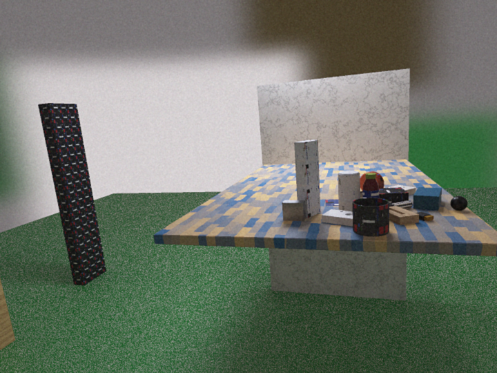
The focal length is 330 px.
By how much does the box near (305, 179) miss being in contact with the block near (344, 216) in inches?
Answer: about 2 in
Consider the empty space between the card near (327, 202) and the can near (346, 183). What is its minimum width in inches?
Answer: about 1 in
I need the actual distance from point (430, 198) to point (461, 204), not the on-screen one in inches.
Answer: about 3 in
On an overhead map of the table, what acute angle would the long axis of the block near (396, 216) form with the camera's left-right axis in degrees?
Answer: about 79 degrees
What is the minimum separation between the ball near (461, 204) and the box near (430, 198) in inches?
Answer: about 1 in
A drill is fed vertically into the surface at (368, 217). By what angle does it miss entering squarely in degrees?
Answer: about 90 degrees
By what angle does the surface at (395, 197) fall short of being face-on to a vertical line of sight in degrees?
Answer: about 90 degrees
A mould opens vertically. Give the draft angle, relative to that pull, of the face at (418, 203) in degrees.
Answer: about 0 degrees
